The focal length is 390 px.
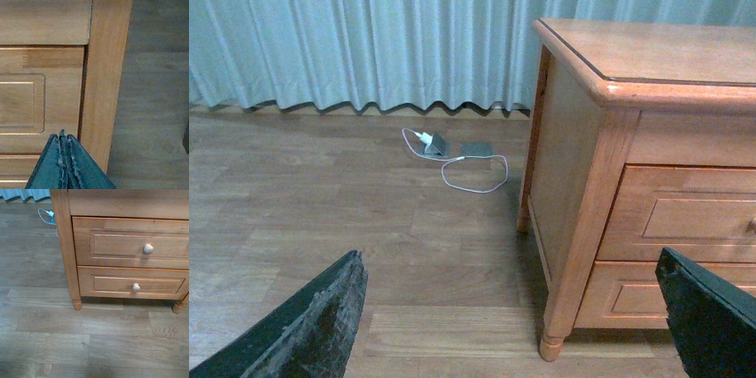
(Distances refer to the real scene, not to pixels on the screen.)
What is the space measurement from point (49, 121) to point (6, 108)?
5.3cm

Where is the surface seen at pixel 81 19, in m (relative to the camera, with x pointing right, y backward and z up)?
(-0.012, -0.375, 0.073)

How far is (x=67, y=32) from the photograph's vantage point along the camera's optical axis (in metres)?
0.38

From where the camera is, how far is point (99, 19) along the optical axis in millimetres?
376

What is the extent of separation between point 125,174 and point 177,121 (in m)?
0.25

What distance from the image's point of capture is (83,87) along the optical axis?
42.6cm

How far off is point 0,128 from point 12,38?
120 mm

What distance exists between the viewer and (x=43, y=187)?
0.08 metres

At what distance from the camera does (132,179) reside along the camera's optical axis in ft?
2.83

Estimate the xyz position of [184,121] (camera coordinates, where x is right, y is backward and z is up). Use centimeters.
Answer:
(22.3, -105.3, -6.6)

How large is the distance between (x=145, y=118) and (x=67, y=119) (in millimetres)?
621

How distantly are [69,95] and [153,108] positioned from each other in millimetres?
690

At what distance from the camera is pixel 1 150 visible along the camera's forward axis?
0.46 metres

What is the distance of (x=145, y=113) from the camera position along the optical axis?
1.07m

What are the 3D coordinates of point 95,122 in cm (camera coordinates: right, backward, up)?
(0.0, -45.2, -3.1)

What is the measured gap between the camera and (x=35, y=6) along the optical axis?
0.36 m

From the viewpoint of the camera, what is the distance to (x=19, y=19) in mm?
362
